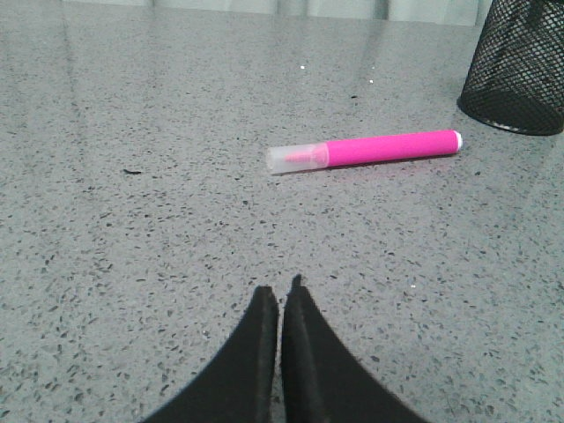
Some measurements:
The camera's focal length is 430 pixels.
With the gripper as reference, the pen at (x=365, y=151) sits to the right.
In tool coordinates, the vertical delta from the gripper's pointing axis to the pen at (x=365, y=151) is 0.4 cm up.
